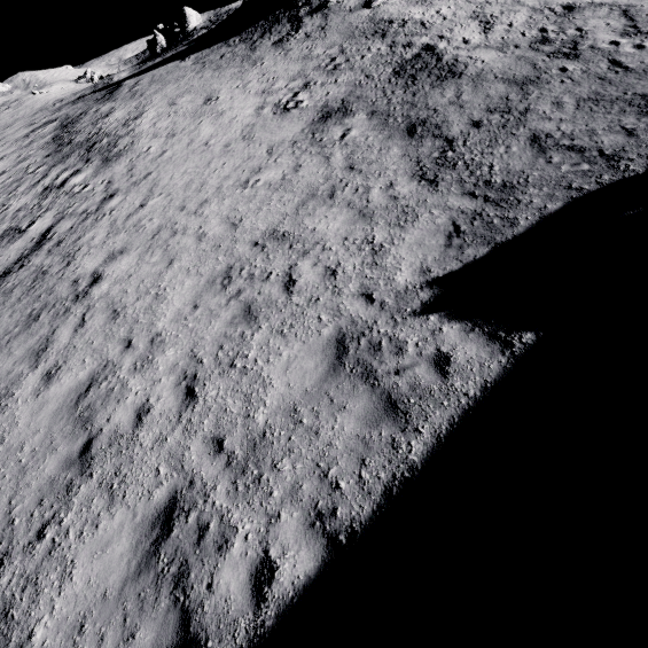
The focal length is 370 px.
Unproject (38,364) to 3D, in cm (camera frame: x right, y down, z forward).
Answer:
(-705, 101, 920)

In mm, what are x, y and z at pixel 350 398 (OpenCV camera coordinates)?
(466, 1294, 6274)

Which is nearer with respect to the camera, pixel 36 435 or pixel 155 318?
pixel 36 435

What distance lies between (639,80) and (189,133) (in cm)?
1684

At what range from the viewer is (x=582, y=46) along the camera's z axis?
522 inches

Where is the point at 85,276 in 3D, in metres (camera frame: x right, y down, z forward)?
(-7.28, -1.42, 11.42)

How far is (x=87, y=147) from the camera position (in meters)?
19.8

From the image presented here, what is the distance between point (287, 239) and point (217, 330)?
131 inches

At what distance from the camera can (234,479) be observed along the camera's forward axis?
19.3 feet

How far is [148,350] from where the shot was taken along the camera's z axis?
856 centimetres

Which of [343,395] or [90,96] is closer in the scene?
[343,395]

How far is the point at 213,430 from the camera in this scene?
21.7 ft

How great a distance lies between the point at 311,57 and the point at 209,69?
307 inches

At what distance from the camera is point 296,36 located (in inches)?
931

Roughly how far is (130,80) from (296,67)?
17.8 metres

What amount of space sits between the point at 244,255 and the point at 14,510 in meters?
7.13

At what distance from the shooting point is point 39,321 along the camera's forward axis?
10.4m

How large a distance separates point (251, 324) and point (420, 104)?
35.8ft

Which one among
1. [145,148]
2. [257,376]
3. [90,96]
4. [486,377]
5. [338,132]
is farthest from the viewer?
[90,96]

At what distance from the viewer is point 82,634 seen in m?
4.91

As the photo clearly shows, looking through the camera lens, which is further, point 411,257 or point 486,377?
point 411,257

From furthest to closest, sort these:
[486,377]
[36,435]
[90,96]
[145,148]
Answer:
[90,96] → [145,148] → [36,435] → [486,377]

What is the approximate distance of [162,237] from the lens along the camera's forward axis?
11789 millimetres
